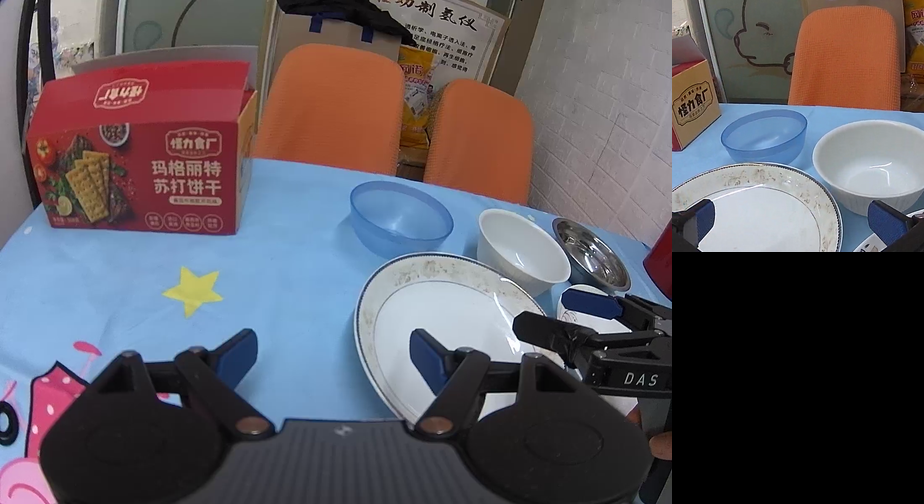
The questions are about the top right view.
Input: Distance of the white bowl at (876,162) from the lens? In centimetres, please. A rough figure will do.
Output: Estimated at 26 cm.
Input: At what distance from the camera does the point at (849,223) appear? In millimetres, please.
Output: Somewhere near 206 mm.
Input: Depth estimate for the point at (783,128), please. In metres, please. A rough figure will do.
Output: Estimated at 0.35 m.
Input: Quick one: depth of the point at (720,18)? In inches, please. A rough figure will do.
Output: Close to 59 in.
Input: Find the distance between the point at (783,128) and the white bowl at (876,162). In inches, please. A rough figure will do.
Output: roughly 5 in
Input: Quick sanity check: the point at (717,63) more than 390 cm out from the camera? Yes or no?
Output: no
